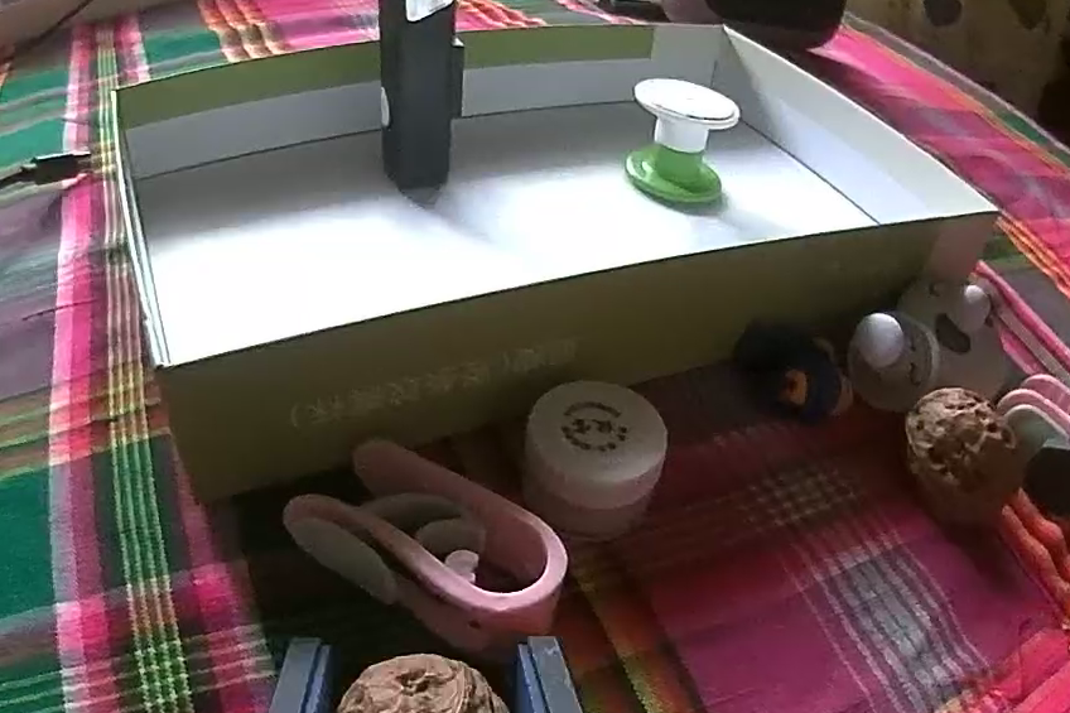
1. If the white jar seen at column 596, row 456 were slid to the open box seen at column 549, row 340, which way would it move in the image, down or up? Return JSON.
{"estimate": "up"}
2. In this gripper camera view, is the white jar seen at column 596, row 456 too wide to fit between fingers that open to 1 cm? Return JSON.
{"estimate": true}
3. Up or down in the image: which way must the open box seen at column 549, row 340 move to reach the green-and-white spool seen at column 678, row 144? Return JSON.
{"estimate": "up"}
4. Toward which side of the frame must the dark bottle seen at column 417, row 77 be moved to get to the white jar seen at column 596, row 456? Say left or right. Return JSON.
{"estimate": "right"}
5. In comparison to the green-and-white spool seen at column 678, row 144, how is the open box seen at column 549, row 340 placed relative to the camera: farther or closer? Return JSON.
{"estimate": "closer"}
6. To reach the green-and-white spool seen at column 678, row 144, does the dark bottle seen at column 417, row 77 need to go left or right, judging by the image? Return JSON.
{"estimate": "right"}
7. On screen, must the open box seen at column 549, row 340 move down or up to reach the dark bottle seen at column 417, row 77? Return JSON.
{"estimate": "up"}
